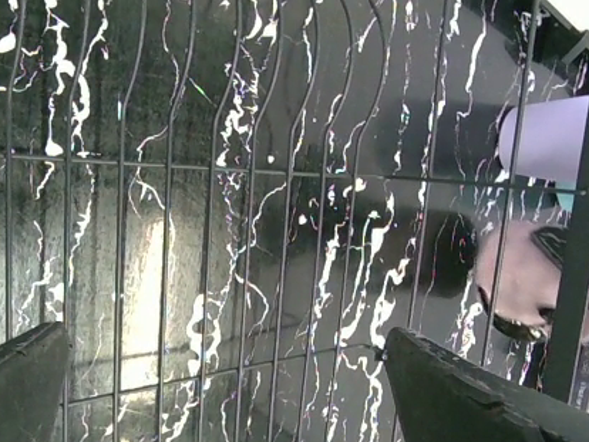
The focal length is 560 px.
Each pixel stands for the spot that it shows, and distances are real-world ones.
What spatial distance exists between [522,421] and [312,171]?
0.960 ft

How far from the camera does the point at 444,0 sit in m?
0.439

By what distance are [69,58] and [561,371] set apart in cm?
29.3

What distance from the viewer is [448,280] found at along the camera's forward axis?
500 millimetres

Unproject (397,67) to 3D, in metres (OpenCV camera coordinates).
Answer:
(0.072, -0.109, 0.414)

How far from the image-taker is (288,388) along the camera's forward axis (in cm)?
38.2

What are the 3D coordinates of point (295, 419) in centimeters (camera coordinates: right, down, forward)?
(0.0, 14.3, 39.2)

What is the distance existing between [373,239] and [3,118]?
27.0cm

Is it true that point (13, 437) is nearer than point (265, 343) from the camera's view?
Yes

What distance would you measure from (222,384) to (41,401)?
9.08 inches

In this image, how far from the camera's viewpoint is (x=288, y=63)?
13.55 inches

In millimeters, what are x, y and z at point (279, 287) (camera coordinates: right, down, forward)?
(-10, 44, 361)

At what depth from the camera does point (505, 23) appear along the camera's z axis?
0.501 meters

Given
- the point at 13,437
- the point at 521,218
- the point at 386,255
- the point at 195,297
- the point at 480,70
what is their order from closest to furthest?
the point at 13,437 < the point at 195,297 < the point at 386,255 < the point at 480,70 < the point at 521,218

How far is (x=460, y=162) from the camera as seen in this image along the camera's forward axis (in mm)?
485

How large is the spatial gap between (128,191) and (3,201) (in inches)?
2.47

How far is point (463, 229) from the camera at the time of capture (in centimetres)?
50.3

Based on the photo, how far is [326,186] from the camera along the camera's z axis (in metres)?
0.382

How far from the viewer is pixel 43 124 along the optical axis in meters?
0.249

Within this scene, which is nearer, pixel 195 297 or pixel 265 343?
pixel 195 297

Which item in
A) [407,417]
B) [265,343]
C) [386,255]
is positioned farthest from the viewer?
[386,255]

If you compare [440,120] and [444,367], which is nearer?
[444,367]

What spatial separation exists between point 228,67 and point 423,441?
245 millimetres
